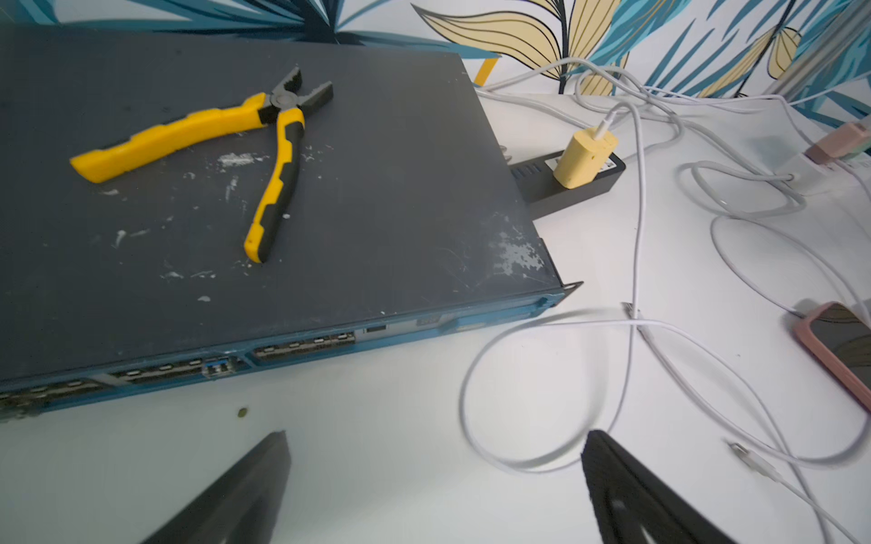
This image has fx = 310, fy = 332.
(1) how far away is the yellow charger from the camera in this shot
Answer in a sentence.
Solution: The camera sees the yellow charger at a depth of 272mm.
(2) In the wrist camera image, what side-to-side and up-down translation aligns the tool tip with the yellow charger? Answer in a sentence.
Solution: For a straight-on approach to the yellow charger, shift the end effector 139mm right and 56mm up.
